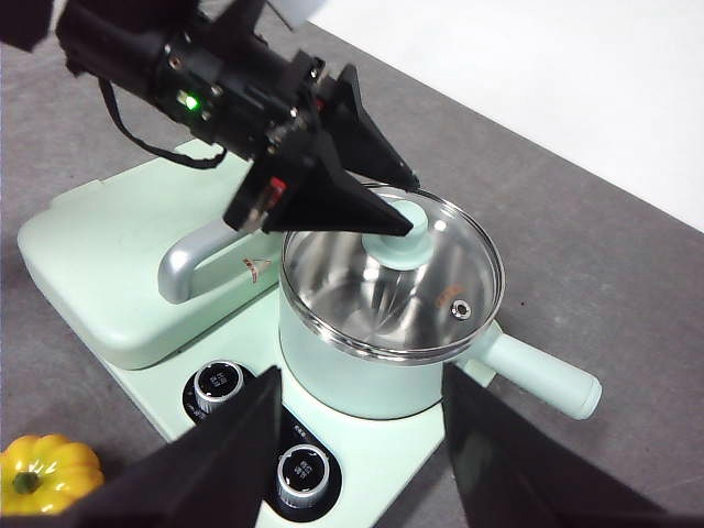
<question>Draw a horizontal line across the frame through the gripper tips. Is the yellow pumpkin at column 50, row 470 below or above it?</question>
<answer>Below.</answer>
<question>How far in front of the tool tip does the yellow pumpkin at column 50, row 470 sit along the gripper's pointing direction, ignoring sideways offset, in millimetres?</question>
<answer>142 millimetres.</answer>
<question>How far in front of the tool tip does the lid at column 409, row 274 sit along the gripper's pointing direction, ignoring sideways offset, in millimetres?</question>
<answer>203 millimetres.</answer>
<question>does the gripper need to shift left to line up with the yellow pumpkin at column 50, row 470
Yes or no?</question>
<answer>Yes.</answer>
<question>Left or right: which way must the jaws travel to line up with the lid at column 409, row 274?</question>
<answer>Right.</answer>
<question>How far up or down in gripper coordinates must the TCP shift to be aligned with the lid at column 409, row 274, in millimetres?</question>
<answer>Down: 56 millimetres.</answer>
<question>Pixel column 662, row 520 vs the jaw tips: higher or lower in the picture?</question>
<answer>Lower.</answer>
